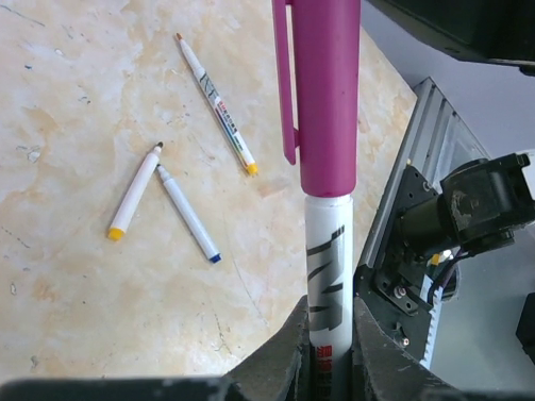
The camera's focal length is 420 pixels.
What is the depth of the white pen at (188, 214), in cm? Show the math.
Real span ≈ 8.5 cm
Endpoints: (158, 164), (217, 261)
Span in the image = √((217 - 158)² + (261 - 164)²) = 114 px
Depth = focal length · real span / span in the image = 420 · 8.5 / 114 = 31.3 cm
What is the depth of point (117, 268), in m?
0.275
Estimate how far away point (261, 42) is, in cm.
42.9
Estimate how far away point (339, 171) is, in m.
0.077
